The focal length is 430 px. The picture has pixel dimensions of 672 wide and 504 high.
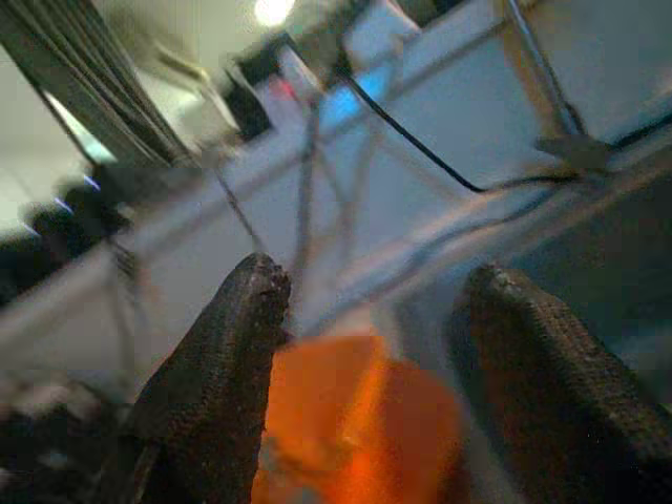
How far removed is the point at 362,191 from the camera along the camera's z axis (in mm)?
514

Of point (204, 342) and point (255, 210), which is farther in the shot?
point (255, 210)

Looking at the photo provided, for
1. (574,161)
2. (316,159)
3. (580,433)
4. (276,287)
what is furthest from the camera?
(316,159)

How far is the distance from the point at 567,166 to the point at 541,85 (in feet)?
0.32

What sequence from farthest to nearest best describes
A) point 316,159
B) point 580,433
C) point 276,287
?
1. point 316,159
2. point 276,287
3. point 580,433

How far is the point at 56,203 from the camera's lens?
591 mm

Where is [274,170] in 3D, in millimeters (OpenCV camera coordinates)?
(-75, -97, 499)

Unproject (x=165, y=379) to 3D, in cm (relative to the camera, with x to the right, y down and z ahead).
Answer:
(-2.7, 2.0, 6.5)

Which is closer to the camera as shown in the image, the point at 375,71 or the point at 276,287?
the point at 276,287

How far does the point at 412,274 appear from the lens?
0.52 m

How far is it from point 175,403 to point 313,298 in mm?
489

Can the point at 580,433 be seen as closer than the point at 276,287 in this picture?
Yes

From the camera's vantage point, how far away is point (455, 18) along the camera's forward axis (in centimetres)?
44.9

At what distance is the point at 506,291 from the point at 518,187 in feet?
1.50

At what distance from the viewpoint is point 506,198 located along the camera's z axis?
499 mm

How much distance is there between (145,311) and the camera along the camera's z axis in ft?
1.81

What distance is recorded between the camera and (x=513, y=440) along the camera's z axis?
0.271ft

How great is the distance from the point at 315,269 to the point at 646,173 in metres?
0.37

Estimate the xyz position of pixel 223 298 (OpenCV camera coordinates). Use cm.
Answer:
(-2.2, 0.9, 8.1)

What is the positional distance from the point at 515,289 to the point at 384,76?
43.5 cm

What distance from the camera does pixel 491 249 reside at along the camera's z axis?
1.515 ft

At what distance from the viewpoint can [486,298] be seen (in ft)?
0.29

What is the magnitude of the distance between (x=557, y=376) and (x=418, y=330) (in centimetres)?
34.2
